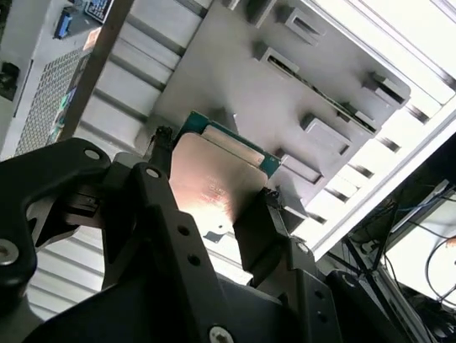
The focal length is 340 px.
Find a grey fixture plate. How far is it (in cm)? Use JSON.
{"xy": [221, 73], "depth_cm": 33.1}
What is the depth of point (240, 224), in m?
0.152
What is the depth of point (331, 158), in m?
0.376
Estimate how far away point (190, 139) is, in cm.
13.3
